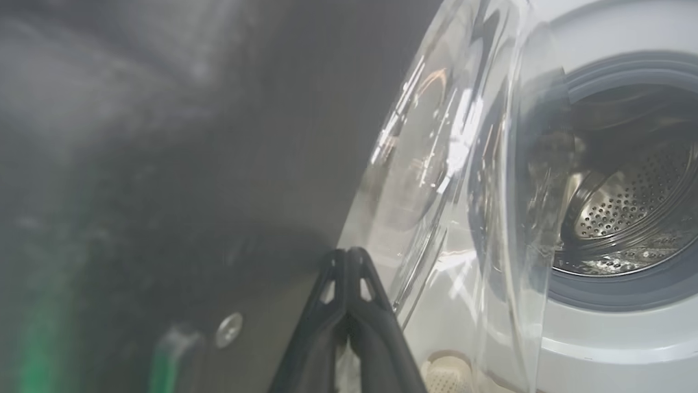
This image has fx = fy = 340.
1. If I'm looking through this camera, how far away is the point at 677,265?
The point at 677,265 sits about 39.8 centimeters away.
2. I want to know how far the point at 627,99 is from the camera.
About 35.4 centimeters from the camera.
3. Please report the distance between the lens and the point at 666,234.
40.3 centimeters or so.
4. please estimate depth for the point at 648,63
Approximately 32.9 centimeters.
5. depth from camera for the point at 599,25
The point at 599,25 sits about 32.6 centimeters away.
